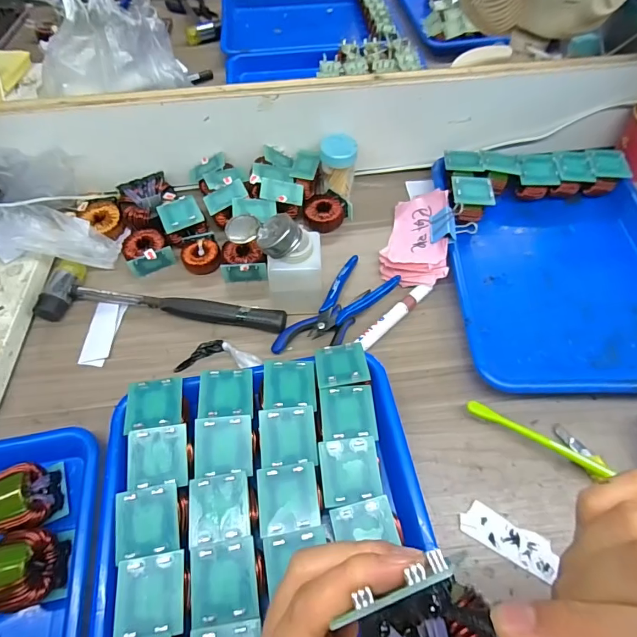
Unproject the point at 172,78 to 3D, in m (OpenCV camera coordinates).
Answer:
(-0.212, -0.349, 0.579)

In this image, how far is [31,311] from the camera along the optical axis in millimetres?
450

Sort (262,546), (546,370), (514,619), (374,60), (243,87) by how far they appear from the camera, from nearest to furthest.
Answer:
(514,619) < (262,546) < (546,370) < (243,87) < (374,60)

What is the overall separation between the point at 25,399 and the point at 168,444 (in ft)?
0.610

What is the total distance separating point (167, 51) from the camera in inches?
23.48

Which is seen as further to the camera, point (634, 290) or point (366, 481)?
point (634, 290)

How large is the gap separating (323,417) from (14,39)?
0.967 m

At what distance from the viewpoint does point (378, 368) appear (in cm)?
39.4

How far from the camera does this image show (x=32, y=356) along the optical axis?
0.430m

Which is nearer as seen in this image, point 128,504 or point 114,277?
point 128,504

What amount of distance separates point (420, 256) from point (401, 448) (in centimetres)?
21.4

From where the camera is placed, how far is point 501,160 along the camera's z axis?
1.670 ft

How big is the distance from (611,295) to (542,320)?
91mm

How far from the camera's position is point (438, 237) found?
46.7 centimetres

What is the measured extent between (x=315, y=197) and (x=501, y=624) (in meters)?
0.468

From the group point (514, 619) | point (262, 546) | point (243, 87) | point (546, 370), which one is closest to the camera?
point (514, 619)

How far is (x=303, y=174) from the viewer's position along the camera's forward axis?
1.640ft

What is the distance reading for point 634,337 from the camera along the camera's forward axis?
0.436m

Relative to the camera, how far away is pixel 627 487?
0.138 meters

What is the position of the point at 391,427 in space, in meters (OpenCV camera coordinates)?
(0.062, 0.093, 0.365)

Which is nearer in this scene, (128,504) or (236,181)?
(128,504)

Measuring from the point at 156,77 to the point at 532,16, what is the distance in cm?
51.6

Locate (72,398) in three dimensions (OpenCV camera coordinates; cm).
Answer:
(-24.3, 7.8, 41.5)
